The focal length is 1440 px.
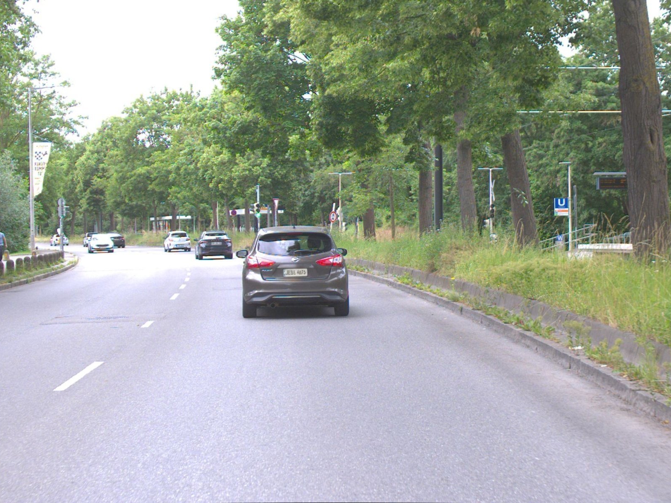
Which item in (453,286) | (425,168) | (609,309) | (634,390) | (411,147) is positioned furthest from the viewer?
(411,147)

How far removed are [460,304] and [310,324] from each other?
377 cm

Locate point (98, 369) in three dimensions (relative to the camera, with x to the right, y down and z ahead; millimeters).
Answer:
(-2584, 1274, 15656)

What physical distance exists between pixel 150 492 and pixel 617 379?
6.09 meters

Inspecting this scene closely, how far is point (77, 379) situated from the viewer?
14.6 meters

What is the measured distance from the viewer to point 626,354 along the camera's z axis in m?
13.5

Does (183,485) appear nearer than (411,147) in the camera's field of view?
Yes

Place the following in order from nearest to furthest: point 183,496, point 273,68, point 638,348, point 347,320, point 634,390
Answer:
1. point 183,496
2. point 634,390
3. point 638,348
4. point 347,320
5. point 273,68

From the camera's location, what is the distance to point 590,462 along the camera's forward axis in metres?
9.42

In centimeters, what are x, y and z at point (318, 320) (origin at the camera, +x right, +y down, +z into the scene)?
(-28, 112, 2369)

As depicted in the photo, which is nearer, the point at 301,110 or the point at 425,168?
the point at 425,168

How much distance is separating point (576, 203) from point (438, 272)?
44.3 metres

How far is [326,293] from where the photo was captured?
74.3 feet

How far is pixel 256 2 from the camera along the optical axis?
195ft

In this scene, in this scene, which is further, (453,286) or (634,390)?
(453,286)

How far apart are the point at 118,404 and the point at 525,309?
9962mm

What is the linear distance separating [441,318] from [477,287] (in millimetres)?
3069

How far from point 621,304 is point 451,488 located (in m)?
7.56

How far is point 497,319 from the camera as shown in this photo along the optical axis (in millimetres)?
21384

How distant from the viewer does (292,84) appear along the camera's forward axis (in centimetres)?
5869

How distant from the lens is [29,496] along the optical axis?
27.1 ft

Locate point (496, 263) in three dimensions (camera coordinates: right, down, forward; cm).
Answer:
(293, 21, 2621)

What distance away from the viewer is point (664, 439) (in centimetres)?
1045
